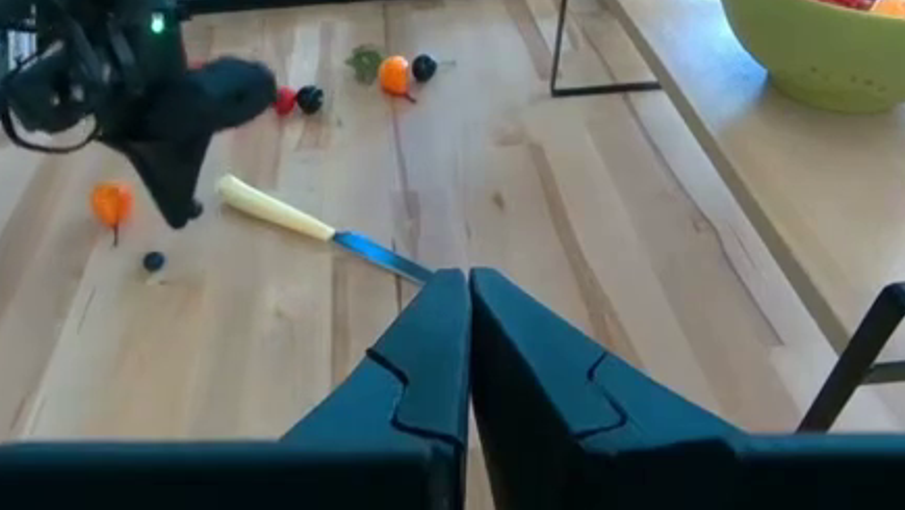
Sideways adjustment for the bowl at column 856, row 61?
Approximately 7.0 inches to the right.
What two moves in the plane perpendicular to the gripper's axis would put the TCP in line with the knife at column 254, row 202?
You'd move 5.2 inches to the left and 5.2 inches down.
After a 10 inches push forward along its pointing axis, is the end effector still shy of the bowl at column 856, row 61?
no
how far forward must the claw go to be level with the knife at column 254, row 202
It's 14.9 inches.
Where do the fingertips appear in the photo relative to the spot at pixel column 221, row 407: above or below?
The fingertips appear above the spot at pixel column 221, row 407 in the photo.
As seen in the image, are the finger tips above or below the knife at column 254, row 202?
In the image, the finger tips are below the knife at column 254, row 202.
